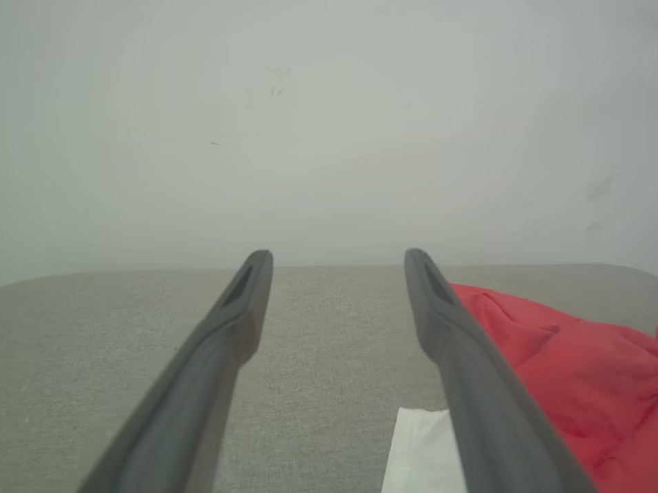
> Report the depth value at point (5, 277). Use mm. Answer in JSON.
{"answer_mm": 631}
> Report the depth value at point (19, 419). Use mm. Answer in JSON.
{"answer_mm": 257}
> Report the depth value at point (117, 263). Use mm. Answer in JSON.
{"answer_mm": 645}
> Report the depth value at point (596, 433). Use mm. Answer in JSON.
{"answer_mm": 244}
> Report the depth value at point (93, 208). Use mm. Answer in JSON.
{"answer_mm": 602}
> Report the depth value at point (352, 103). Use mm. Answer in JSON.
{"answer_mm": 581}
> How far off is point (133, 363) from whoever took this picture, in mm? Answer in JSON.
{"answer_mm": 311}
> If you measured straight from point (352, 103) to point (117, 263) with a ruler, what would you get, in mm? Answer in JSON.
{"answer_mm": 520}
